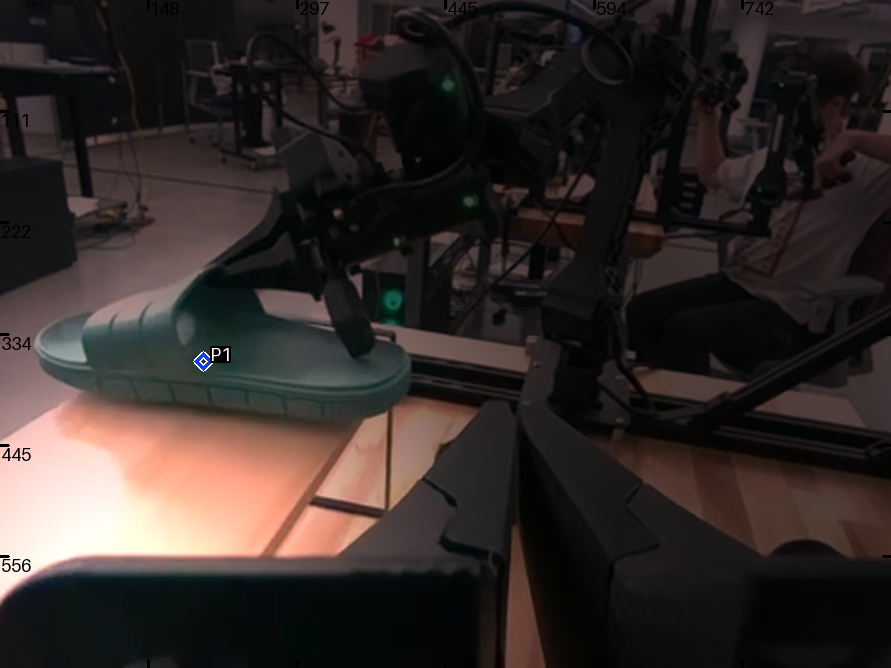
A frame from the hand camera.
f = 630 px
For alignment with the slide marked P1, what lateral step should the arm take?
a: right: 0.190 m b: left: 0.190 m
b
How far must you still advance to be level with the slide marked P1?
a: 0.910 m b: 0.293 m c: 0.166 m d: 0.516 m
b
